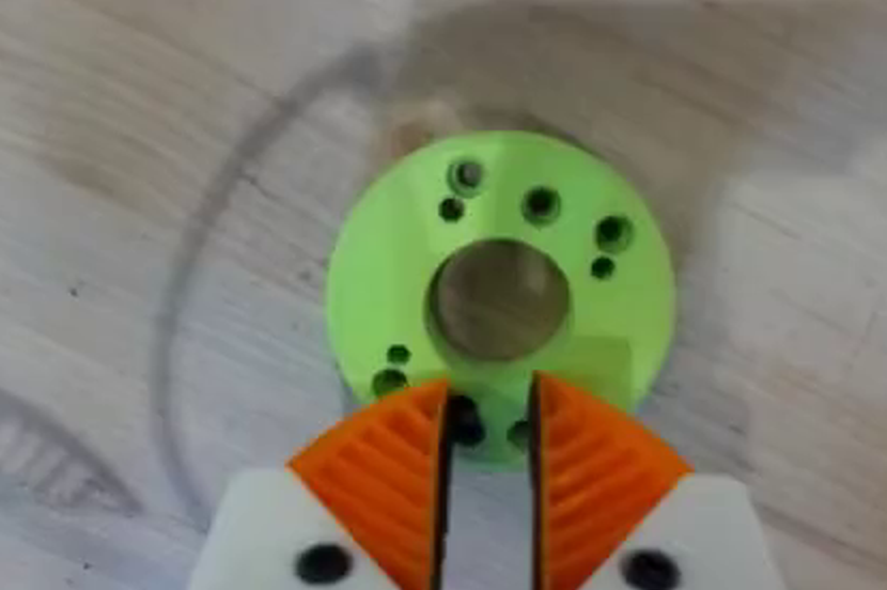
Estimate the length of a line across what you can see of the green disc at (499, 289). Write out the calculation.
Physical size ≈ 8.9 cm
Endpoints: (350, 212), (657, 372)
Size in the image = sqrt((657 - 350)^2 + (372 - 212)^2) = 346 px
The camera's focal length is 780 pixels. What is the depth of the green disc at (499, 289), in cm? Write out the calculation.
Depth = focal length * physical size / size in the image = 780 * 8.9 / 346 = 20.1 cm
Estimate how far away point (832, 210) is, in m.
0.207
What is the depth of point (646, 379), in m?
0.208
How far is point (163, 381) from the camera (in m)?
0.227
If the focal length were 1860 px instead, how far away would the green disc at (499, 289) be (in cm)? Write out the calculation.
Depth = focal length * physical size / size in the image = 1860 * 8.9 / 346 = 47.8 cm
